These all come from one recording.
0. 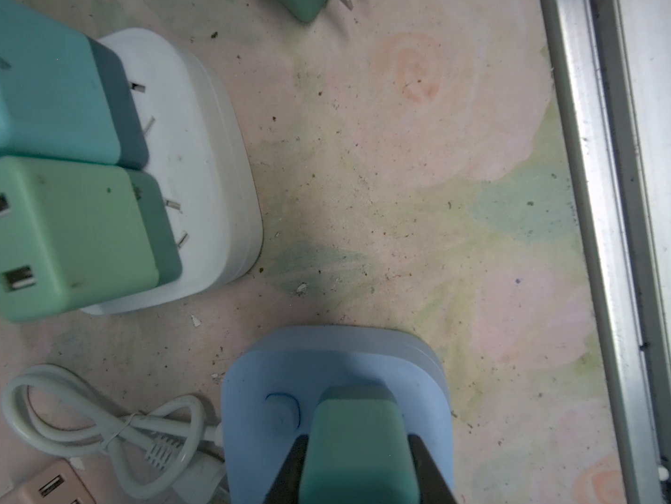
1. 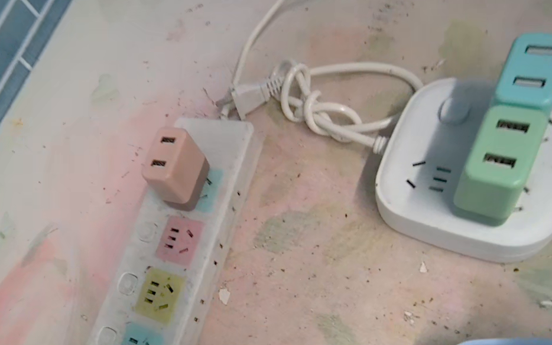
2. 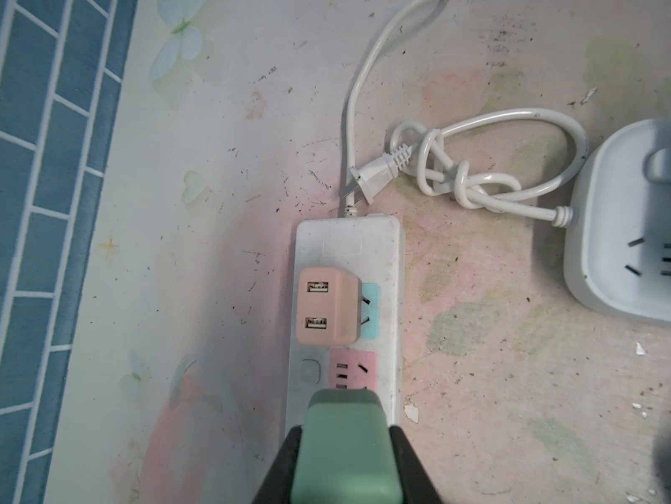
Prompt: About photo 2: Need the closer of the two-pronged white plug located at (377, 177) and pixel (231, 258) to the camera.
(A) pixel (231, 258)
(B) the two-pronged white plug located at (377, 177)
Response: (B)

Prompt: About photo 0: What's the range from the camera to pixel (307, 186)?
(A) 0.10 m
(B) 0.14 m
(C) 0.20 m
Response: (B)

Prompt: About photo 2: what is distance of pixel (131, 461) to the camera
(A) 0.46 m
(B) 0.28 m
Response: (B)

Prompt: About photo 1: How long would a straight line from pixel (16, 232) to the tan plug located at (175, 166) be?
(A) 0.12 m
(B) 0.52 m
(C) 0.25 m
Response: (C)

